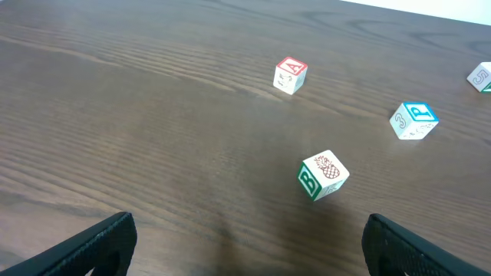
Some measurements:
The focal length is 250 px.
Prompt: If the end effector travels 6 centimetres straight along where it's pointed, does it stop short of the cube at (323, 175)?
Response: Yep

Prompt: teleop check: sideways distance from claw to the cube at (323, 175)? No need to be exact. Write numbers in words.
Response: Right: six centimetres

